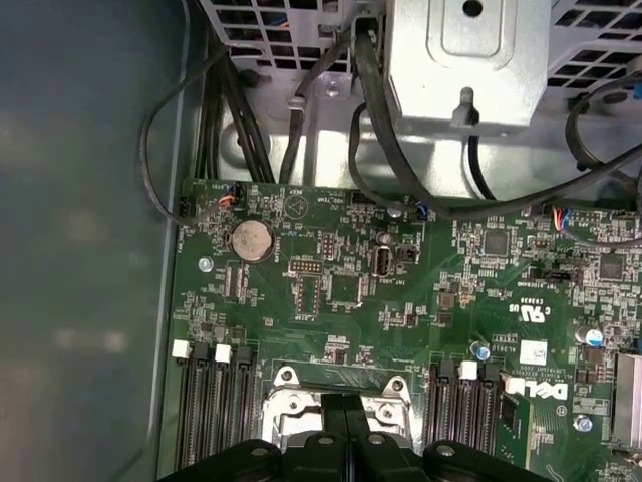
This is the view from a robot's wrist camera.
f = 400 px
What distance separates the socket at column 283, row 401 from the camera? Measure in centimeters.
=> about 19.6 centimeters
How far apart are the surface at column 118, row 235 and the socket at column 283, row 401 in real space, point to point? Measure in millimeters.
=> about 109 millimeters
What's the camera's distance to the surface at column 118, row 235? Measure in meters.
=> about 0.156 meters
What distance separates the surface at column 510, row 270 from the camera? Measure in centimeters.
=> about 19.9 centimeters
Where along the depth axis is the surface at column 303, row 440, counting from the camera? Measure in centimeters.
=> about 10.6 centimeters
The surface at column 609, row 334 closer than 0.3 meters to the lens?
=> yes
